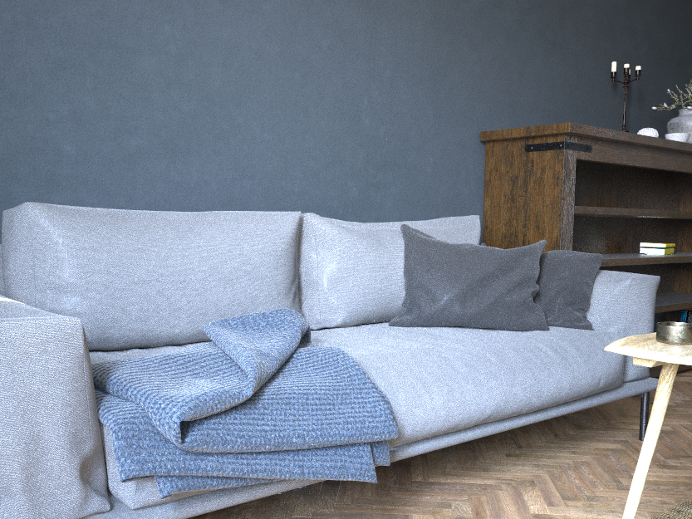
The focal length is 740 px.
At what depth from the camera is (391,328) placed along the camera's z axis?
238 centimetres

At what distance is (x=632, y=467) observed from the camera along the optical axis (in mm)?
2320

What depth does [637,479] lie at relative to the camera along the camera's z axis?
1417 mm

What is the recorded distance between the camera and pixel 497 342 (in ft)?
7.19

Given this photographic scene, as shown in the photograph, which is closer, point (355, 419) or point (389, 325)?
point (355, 419)

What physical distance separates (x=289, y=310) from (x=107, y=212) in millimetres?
550

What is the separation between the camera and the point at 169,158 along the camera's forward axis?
234cm

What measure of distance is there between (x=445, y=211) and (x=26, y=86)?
1.77m

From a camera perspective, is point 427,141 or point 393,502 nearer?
point 393,502

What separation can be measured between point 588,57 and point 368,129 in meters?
1.60

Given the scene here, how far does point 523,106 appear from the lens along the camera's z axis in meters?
3.52

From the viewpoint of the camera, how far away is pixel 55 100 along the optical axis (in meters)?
2.10

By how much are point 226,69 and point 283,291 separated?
0.81 meters

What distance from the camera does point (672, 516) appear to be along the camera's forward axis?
1.93 m

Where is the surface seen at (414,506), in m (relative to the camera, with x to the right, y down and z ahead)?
(0.18, 0.66, 1.97)

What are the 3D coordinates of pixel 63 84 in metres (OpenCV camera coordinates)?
(-0.81, -0.50, 2.12)

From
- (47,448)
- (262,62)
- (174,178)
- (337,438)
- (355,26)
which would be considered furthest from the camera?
(355,26)

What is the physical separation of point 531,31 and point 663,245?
1.35 metres

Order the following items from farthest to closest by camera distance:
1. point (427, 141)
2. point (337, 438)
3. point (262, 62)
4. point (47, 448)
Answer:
point (427, 141)
point (262, 62)
point (337, 438)
point (47, 448)

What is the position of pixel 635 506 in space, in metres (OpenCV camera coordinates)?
(0.56, 0.48, 1.42)

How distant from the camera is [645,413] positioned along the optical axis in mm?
2610

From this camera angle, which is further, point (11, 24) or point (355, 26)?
point (355, 26)

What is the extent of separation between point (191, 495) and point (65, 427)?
0.94 ft
